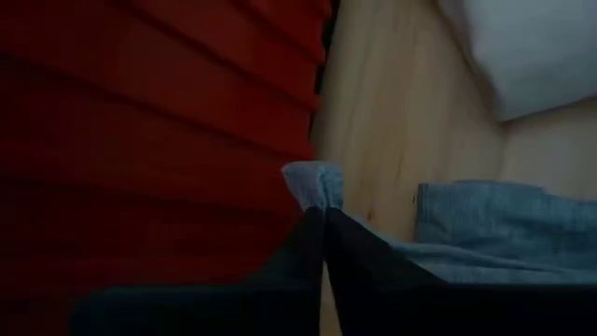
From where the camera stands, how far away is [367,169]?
0.679 ft

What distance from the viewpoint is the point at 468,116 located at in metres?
0.173

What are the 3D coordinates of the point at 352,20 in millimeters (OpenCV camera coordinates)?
(40, -119, 237)

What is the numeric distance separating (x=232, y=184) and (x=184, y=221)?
1.06 inches

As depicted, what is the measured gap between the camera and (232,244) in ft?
0.446

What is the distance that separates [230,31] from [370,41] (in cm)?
12.6

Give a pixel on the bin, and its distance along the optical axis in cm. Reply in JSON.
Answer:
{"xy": [140, 140], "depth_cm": 10.6}

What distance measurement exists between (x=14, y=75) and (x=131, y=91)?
0.096 ft

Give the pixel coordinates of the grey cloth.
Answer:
(312, 183)

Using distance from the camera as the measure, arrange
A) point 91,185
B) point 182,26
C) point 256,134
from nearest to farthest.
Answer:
1. point 91,185
2. point 182,26
3. point 256,134

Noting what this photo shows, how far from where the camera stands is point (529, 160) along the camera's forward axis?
15.1 cm

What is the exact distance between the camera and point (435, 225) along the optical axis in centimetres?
16.8

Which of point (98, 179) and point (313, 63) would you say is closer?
point (98, 179)

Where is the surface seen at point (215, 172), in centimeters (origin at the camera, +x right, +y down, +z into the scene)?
(-3.6, 0.1, 12.8)

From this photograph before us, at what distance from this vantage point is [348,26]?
0.238m

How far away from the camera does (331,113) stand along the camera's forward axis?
0.765 feet

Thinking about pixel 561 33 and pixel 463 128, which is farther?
pixel 463 128

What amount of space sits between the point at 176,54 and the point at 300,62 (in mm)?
79

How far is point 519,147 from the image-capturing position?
0.508 ft
